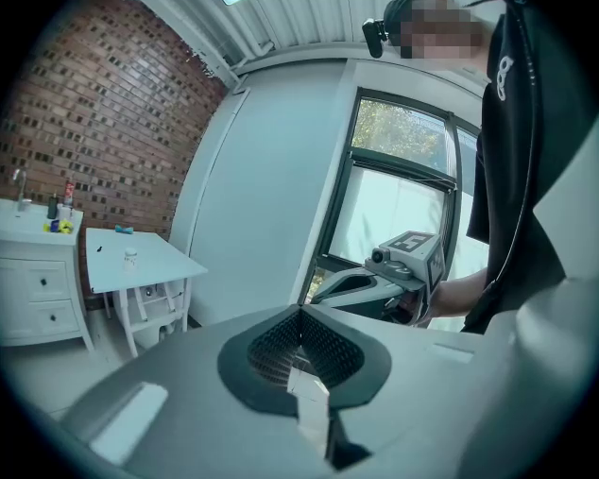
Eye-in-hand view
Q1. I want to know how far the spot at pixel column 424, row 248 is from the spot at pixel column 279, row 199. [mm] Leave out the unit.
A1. 799

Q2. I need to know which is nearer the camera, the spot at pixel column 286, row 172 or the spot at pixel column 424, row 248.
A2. spot at pixel column 424, row 248

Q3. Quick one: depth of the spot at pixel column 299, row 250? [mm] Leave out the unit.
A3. 799

